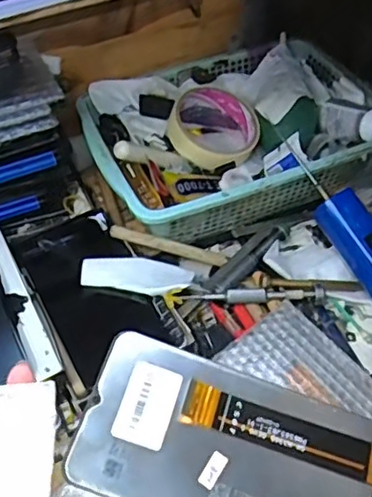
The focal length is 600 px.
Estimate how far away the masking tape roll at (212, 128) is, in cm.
58.0
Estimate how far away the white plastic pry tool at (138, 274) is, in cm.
50.0
